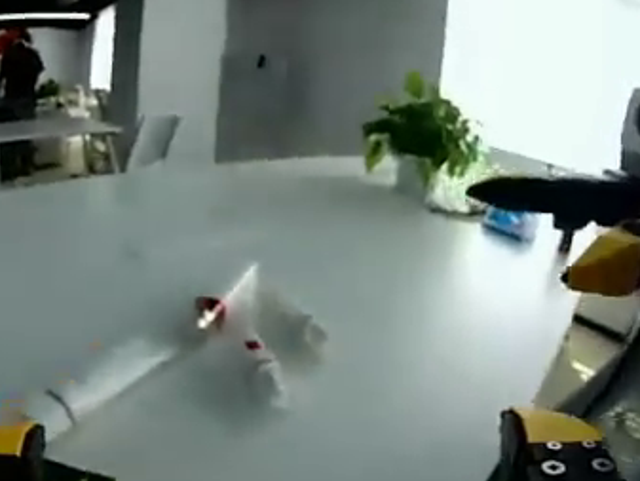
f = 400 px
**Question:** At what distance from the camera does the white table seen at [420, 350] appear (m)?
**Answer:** About 0.464 m from the camera.

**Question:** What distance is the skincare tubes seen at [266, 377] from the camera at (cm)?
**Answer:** 35.5 cm.

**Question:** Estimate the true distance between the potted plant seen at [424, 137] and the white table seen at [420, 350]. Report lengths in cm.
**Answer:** approx 82.7 cm

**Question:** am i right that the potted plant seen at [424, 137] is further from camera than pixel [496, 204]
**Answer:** Yes.

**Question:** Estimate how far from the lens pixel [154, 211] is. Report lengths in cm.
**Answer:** Close to 81.3 cm.

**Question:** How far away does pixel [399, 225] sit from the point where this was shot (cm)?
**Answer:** I'd estimate 94.0 cm.

